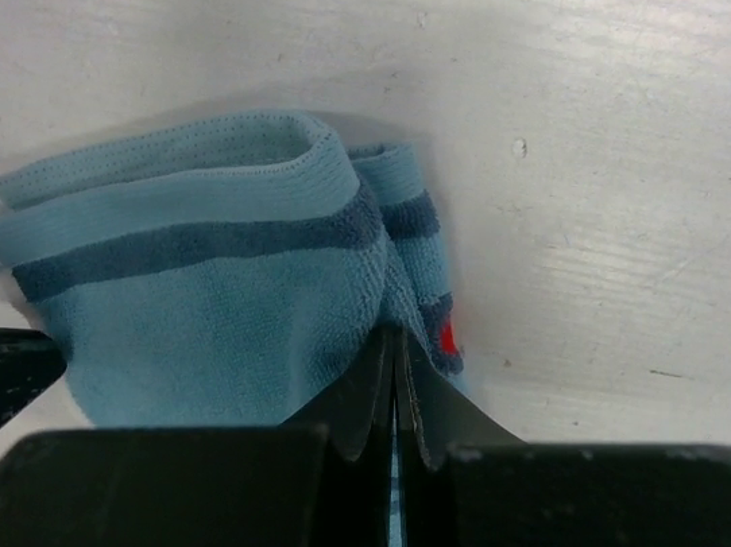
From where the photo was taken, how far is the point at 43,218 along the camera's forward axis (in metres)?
0.154

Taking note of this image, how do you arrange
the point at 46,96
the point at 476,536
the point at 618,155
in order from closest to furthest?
the point at 476,536 < the point at 618,155 < the point at 46,96

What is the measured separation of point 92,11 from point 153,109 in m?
0.029

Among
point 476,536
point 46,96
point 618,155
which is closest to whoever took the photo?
point 476,536

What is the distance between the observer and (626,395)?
160mm

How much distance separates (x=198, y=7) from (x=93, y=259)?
7.6cm

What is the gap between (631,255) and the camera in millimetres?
144

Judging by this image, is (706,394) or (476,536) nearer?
(476,536)

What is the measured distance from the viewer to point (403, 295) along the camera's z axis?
0.139 m

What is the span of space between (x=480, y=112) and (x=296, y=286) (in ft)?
0.220

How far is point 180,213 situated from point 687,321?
0.146 m

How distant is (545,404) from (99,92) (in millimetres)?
164

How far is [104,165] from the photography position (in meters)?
0.151

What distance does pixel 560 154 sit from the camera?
0.138 m

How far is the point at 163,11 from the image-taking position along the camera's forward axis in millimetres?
143

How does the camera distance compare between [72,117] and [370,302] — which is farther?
[72,117]

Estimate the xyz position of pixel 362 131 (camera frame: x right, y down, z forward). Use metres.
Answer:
(-0.001, -0.039, 0.146)

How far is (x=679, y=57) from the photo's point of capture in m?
0.124

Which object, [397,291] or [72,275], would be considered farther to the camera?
[72,275]

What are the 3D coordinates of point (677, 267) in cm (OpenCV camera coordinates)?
(8.8, -0.2, 14.3)

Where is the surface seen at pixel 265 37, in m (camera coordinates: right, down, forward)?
(-0.026, -0.062, 0.141)

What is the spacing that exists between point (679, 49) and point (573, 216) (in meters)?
0.047

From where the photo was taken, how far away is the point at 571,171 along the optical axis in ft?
0.456
